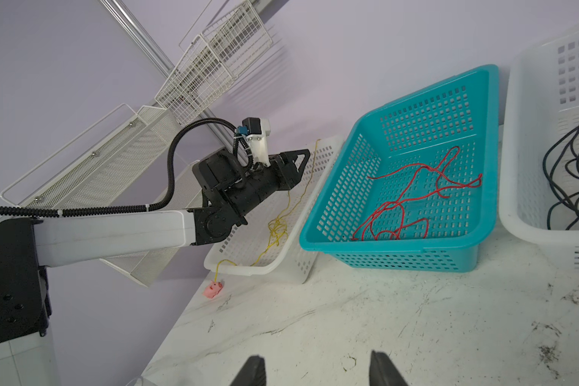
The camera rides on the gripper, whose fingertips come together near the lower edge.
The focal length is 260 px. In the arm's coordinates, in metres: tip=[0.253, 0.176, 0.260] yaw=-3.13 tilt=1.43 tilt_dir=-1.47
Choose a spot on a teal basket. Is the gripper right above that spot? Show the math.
Teal basket: at (388, 244)
Going straight down, the gripper lands: below the image
Error right in the image ≈ 0.019 m
Error up in the image ≈ 0.179 m
Image right, in the arm's axes = (cos(yaw), sin(yaw)) = (cos(-3.13), sin(-3.13)) = (-1.000, -0.012)
Image up, in the arm's axes = (-sin(yaw), cos(yaw)) = (0.012, -1.000)
Move = error right × image right + error up × image up = 0.019 × (-1.000, -0.012) + 0.179 × (0.012, -1.000) = (-0.017, -0.179) m
New position = tip + move = (0.253, 0.176) + (-0.017, -0.179) = (0.236, -0.003) m
Distance to move = √((-0.017)² + (-0.179)²) = 0.180 m
Lined up (within 0.02 m)? 0.180 ≥ 0.02, so no
